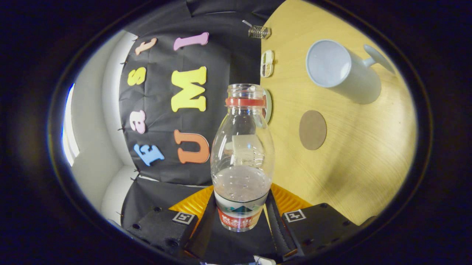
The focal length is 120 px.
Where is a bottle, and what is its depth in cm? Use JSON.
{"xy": [243, 152], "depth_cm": 8.8}
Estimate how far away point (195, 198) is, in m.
0.099
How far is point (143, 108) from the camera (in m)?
0.747
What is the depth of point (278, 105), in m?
0.455
